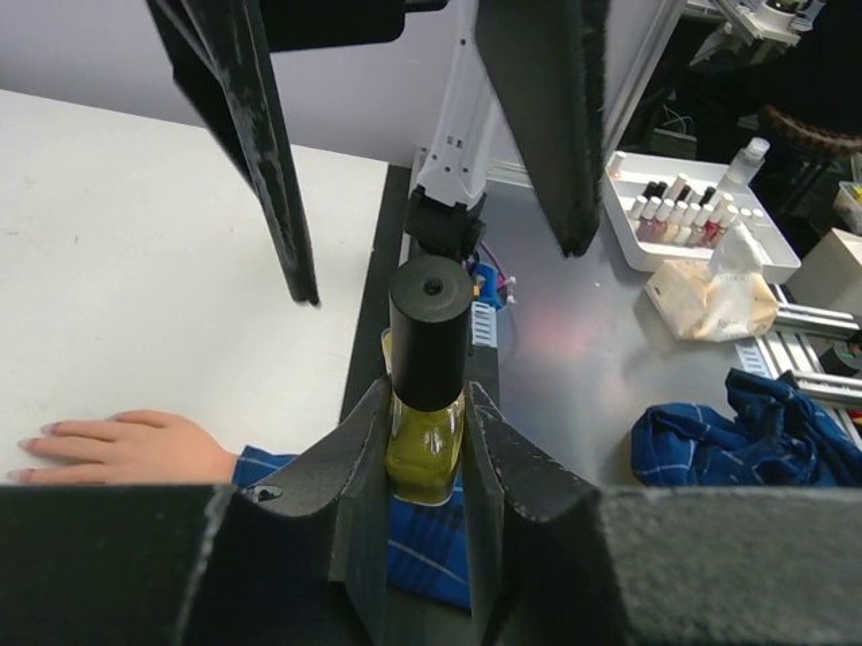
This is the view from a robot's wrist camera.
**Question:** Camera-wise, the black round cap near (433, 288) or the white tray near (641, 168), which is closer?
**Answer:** the black round cap

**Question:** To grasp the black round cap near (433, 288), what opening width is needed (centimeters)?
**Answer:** 1.4 centimeters

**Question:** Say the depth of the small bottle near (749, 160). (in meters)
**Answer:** 0.855 meters

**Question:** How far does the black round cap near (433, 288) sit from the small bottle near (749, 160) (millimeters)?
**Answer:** 957 millimeters

